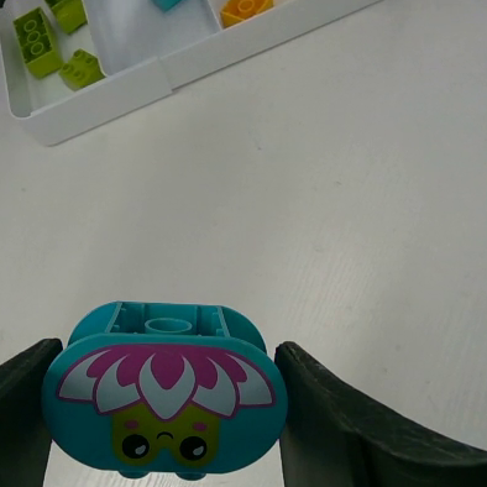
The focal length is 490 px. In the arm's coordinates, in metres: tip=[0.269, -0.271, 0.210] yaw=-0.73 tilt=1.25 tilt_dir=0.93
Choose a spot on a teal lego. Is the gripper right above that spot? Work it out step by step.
Teal lego: pixel (162, 389)
Going straight down, the gripper lands at: (163, 353)
Error right in the picture ≈ 0.008 m
Error up in the picture ≈ -0.017 m
Picture right, in the arm's axes = (cos(yaw), sin(yaw)) = (cos(-0.73), sin(-0.73)) = (0.745, -0.667)
Picture up, in the arm's axes = (-sin(yaw), cos(yaw)) = (0.667, 0.745)
Move = error right × picture right + error up × picture up = 0.008 × (0.745, -0.667) + (-0.017) × (0.667, 0.745) = (-0.005, -0.018) m
New position = tip + move = (0.269, -0.271) + (-0.005, -0.018) = (0.264, -0.289) m
Distance to move = √((-0.005)² + (-0.018)²) = 0.019 m
Lined up (within 0.02 m)? 0.019 < 0.02, so yes
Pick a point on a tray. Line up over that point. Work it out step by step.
Tray: pixel (100, 105)
Going straight down, the gripper lands at: (163, 353)
Error right in the picture ≈ -0.111 m
Error up in the picture ≈ 0.259 m
Picture right, in the arm's axes = (cos(yaw), sin(yaw)) = (cos(-0.73), sin(-0.73)) = (0.745, -0.667)
Picture up, in the arm's axes = (-sin(yaw), cos(yaw)) = (0.667, 0.745)
Move = error right × picture right + error up × picture up = -0.111 × (0.745, -0.667) + 0.259 × (0.667, 0.745) = (0.090, 0.267) m
New position = tip + move = (0.269, -0.271) + (0.090, 0.267) = (0.359, -0.004) m
Distance to move = √(0.090² + 0.267²) = 0.282 m
Lined up before the move (within 0.02 m)? 0.282 ≥ 0.02, so no
